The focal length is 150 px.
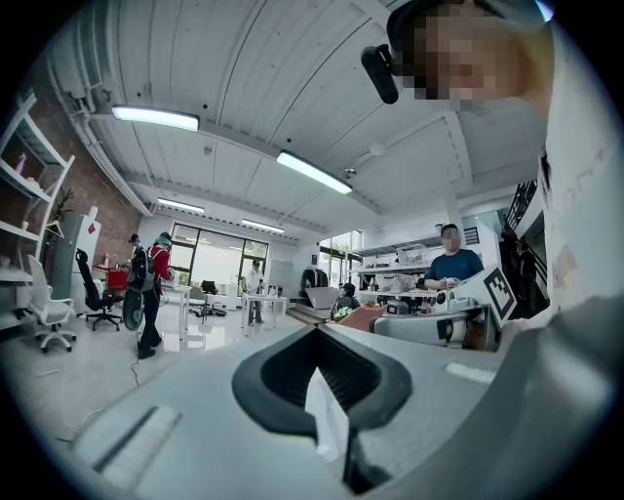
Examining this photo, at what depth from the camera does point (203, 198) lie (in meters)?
2.807

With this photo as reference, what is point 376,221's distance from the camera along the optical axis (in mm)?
3399

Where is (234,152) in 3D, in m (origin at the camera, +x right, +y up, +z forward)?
(-1.244, 1.546, 1.872)

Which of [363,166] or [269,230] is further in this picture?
[269,230]

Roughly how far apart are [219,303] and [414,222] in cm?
817.1

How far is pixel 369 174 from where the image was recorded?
2.189 m

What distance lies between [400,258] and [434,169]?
1.566m

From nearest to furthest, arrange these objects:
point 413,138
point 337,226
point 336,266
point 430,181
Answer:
point 413,138
point 430,181
point 337,226
point 336,266

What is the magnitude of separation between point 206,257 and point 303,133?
5054mm

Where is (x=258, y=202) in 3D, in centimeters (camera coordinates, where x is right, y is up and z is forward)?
(-136.2, 121.1, 338.8)

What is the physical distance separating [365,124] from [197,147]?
2469 mm

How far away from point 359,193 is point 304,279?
431.9 centimetres

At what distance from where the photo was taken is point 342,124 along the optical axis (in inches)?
55.48

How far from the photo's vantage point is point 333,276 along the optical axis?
6.597 metres

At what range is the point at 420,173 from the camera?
1.931 metres

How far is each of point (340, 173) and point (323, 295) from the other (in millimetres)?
4176

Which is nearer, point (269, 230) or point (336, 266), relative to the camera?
point (269, 230)

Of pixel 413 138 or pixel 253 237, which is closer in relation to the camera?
pixel 413 138

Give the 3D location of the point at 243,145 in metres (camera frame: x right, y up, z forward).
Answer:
(-0.898, 1.353, 1.512)

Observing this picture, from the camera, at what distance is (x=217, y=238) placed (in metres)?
4.856

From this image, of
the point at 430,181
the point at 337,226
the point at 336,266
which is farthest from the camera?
the point at 336,266

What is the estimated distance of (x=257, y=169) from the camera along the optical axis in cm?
227.0

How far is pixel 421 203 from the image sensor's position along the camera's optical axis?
2397 millimetres
